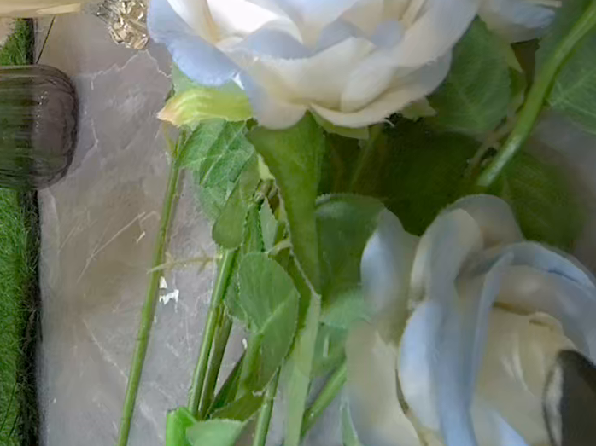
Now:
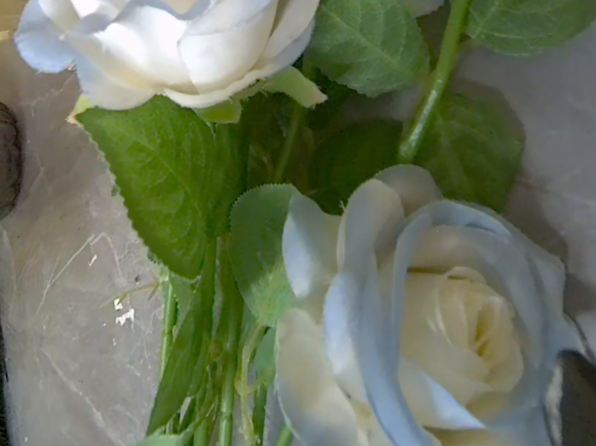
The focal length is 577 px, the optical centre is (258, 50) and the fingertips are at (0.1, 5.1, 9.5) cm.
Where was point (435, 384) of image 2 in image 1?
[505, 424]
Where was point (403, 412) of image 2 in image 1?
out of view
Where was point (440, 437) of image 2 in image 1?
out of view
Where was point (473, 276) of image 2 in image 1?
[553, 324]
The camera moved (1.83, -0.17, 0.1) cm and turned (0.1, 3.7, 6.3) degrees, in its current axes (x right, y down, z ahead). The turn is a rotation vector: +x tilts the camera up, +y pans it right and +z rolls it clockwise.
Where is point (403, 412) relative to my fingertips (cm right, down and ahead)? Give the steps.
In image 1: out of view, so can't triangulate
Estimated depth ≈ 12.4 cm
Right of the camera ≈ 3.1 cm
Down from the camera ≈ 7.3 cm
Offset = (right, down, depth) − fingertips = (3.1, 7.3, 12.4) − (0.1, 5.1, 9.5) = (3.0, 2.2, 2.9) cm
If I closed now, would that point be between the fingertips? no
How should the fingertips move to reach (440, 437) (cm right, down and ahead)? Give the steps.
In image 1: out of view, so can't triangulate
Estimated depth ≈ 12.7 cm
Right of the camera ≈ 4.0 cm
Down from the camera ≈ 8.0 cm
Offset = (right, down, depth) − fingertips = (4.0, 8.0, 12.7) − (0.1, 5.1, 9.5) = (3.9, 2.9, 3.2) cm
If I closed now, would that point be between the fingertips? no
